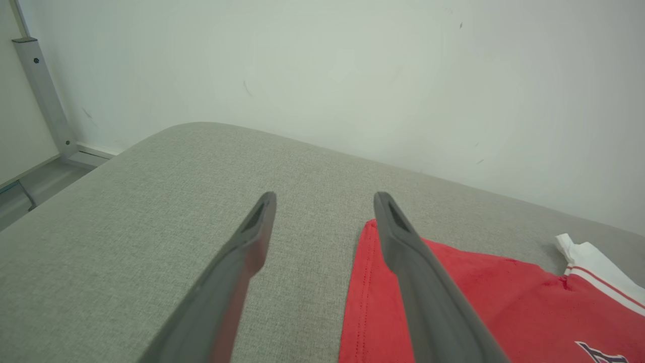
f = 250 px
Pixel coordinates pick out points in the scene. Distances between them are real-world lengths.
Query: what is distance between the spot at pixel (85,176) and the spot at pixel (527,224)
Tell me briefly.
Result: 605 mm
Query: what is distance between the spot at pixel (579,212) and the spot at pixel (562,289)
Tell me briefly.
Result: 556 mm
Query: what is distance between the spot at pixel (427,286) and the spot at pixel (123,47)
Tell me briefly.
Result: 758 mm
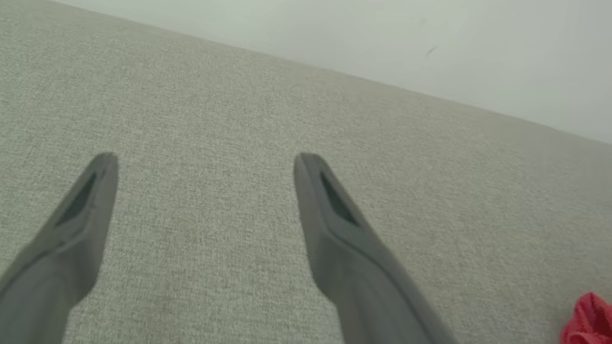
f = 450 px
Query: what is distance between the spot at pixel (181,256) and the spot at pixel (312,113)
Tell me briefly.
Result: 177 mm
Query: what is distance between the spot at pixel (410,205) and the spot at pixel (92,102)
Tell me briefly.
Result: 215 mm
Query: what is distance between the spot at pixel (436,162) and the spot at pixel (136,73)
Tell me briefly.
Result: 234 mm
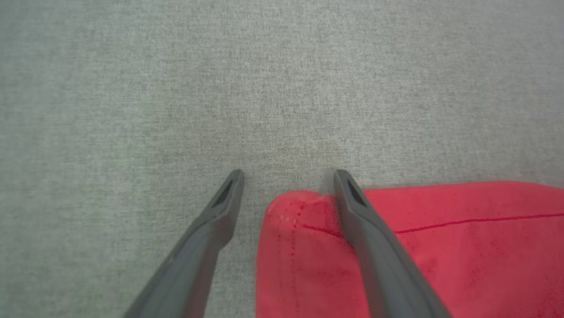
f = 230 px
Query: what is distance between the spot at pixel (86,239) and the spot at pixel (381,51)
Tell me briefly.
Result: 164 mm
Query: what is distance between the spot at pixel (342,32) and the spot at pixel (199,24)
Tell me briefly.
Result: 75 mm
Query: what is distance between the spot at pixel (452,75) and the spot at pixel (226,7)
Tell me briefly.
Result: 129 mm
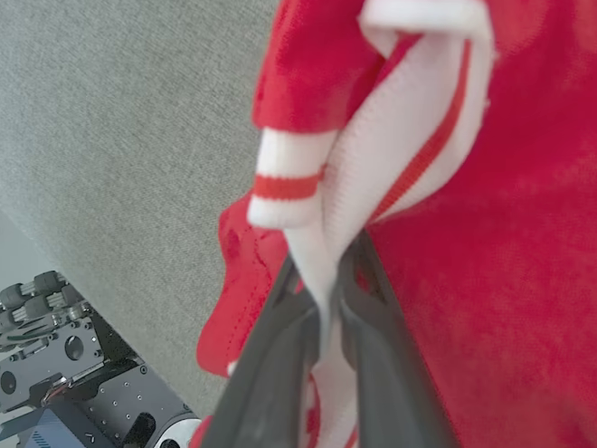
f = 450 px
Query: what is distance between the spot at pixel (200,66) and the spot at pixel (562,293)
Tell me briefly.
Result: 137 mm
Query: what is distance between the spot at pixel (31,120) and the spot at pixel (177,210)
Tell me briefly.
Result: 88 mm
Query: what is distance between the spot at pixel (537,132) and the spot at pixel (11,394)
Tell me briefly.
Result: 560 mm
